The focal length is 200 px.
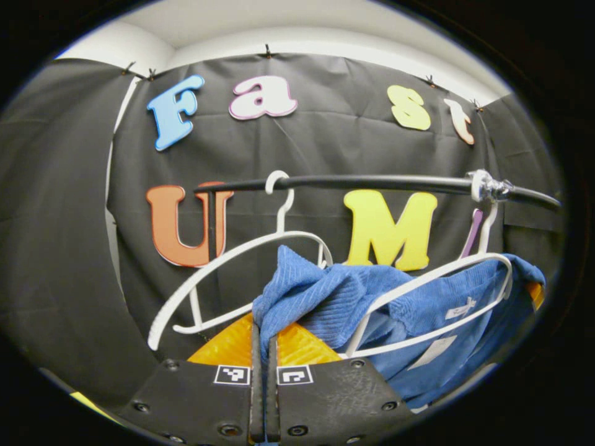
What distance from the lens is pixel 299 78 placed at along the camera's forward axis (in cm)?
53.5

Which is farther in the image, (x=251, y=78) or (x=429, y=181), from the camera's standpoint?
(x=251, y=78)

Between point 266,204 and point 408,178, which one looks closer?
point 408,178

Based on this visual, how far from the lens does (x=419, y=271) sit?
1.946 feet

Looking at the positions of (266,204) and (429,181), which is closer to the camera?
(429,181)

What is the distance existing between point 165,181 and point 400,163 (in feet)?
2.47

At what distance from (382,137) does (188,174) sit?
628 mm

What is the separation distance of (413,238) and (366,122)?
44.7 cm

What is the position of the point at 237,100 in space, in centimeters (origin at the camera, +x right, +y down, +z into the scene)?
(-17.7, -46.8, 51.7)

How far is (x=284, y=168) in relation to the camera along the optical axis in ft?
1.77

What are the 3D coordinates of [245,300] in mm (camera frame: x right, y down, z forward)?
(-155, 278, 560)

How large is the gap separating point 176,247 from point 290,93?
686 millimetres

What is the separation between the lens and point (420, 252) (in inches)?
22.93

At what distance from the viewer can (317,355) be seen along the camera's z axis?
0.255 feet

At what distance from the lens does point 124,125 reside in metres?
0.45

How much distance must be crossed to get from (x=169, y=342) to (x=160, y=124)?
1.00m

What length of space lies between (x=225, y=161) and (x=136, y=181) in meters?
0.33

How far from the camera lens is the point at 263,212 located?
21.02 inches

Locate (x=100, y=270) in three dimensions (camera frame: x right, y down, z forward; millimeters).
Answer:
(-629, 176, 383)

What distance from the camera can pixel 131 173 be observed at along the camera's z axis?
1.578ft

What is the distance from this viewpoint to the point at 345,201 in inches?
21.66
